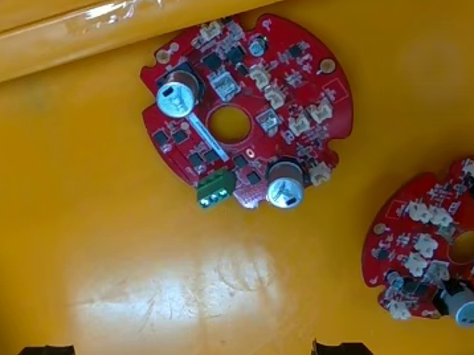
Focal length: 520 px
the green connector seen at x=216, y=188 real-world length = 2 cm
depth of the silver cylinder seen at x=284, y=183 = 22 cm
longest side of the silver cylinder seen at x=284, y=183 = 2 cm
